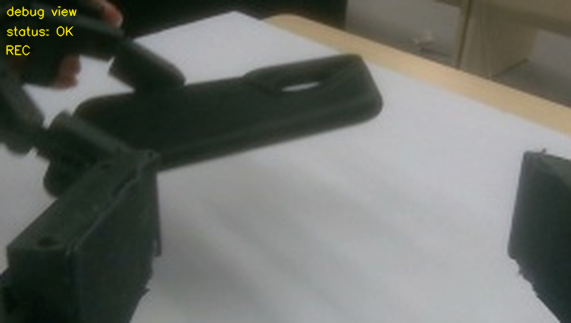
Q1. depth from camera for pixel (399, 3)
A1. Approximately 1.924 m

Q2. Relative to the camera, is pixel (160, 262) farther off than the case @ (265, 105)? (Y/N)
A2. Y

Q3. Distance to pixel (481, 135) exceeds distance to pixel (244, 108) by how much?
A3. Approximately 0.179 m

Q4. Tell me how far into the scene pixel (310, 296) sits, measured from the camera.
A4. Approximately 0.272 m

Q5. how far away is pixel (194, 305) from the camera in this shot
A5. Approximately 0.268 m

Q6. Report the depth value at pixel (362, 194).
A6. Approximately 0.348 m

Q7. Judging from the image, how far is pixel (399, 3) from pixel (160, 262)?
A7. Approximately 1.842 m

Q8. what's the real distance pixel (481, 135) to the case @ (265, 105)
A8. Approximately 0.251 m

